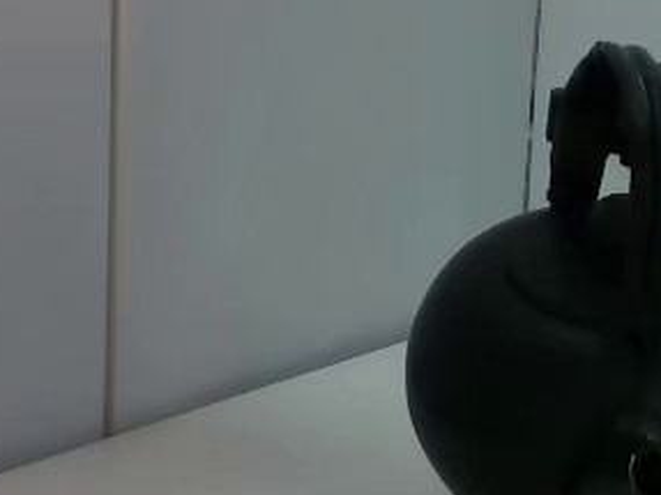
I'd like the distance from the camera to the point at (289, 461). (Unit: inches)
Approx. 24.9 in.
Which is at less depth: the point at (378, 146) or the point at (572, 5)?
The point at (378, 146).
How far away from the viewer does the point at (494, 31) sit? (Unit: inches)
Approx. 36.1 in.
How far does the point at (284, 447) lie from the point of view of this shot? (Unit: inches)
Approx. 25.6 in.
